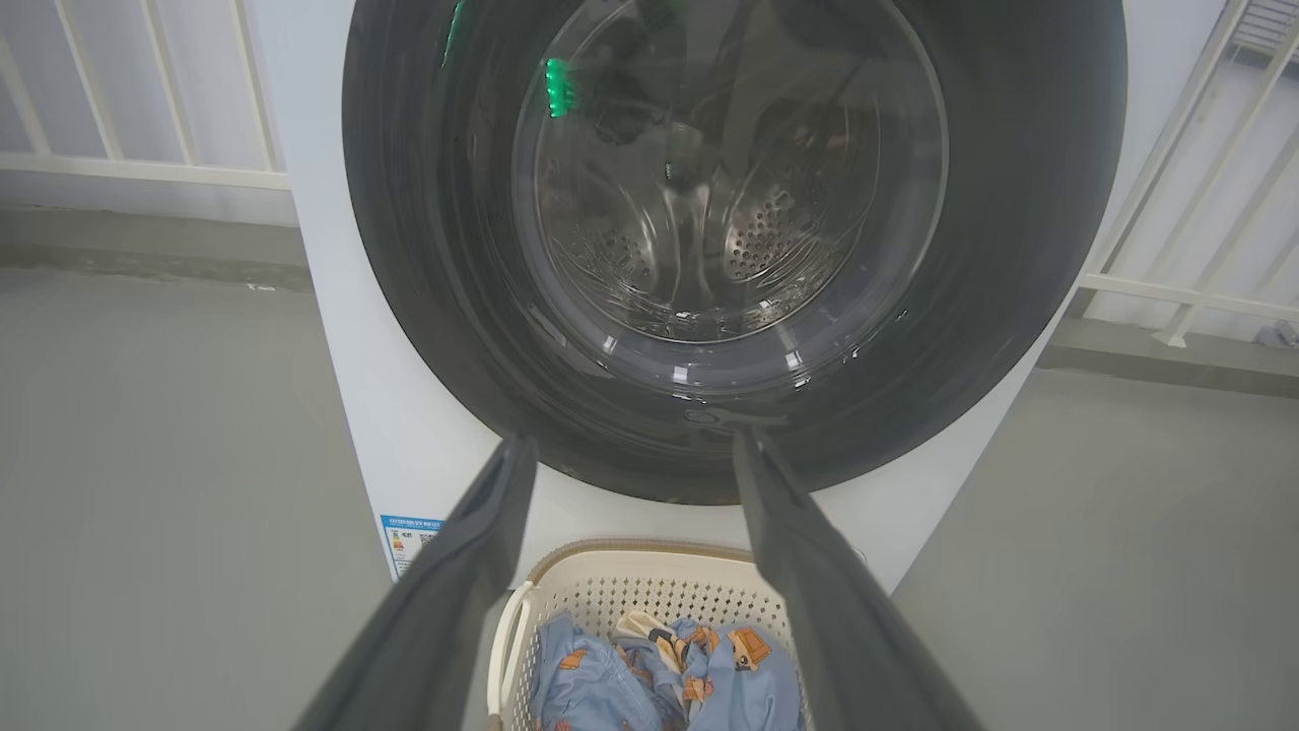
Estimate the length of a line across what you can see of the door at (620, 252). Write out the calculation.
Physical size ~ 45.7 cm
Edge pixels: (366, 252), (1087, 252)
Size in the image = 1087 - 366 = 721 px
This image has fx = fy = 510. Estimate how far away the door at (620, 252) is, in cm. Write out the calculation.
Distance from the camera = focal length * physical size / size in the image = 510 * 45.7 / 721 = 32.3 cm
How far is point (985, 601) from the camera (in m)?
0.628
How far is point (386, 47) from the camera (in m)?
0.266
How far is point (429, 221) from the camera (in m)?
0.322
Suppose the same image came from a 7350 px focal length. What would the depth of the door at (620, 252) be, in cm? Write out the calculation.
Distance from the camera = focal length * physical size / size in the image = 7350 * 45.7 / 721 = 465.9 cm
